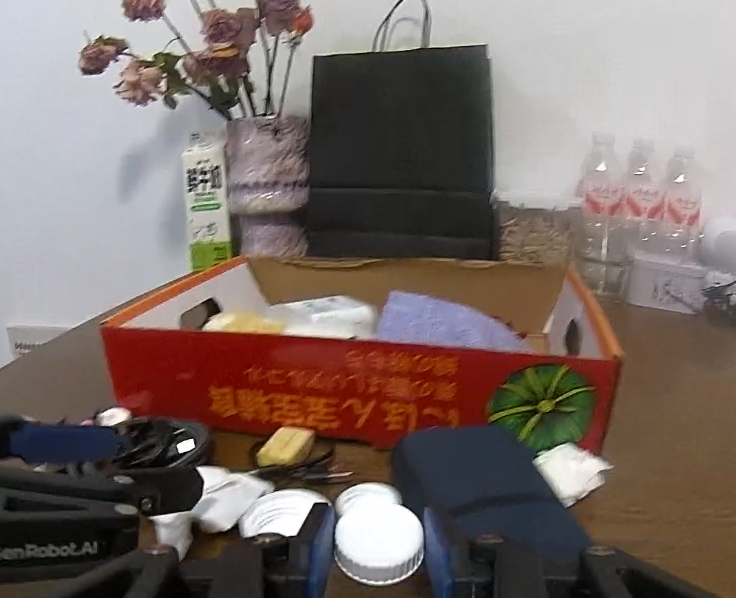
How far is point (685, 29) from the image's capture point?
58.9 cm

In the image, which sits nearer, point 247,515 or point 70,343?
point 247,515

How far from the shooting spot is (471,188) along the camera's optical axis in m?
0.651

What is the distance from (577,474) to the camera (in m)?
0.231

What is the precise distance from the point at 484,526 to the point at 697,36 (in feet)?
2.590

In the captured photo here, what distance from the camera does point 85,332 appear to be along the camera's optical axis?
557mm

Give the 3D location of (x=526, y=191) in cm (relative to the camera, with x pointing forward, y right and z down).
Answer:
(73.6, 23.4, -16.8)

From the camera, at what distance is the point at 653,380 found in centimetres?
38.2

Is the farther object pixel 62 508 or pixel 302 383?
pixel 302 383

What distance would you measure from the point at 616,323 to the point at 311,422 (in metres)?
0.388

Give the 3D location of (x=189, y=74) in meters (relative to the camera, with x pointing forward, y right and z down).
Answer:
(0.728, -0.278, -0.368)

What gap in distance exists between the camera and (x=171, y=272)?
38.01 inches

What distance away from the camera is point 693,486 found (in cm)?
24.2

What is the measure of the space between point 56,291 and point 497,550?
126.8cm

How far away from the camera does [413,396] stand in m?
0.274

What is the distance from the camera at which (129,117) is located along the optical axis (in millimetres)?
906

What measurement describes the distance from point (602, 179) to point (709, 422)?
17.54 inches

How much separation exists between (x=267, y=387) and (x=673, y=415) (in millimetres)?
288

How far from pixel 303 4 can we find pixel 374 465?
0.770 meters

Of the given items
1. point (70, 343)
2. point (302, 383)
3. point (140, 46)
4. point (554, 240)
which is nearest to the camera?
point (302, 383)

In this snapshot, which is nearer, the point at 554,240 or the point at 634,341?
the point at 634,341

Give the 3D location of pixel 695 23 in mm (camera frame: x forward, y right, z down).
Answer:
(580, 481, -451)

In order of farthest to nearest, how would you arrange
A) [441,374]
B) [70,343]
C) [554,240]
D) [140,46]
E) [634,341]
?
1. [140,46]
2. [554,240]
3. [70,343]
4. [634,341]
5. [441,374]
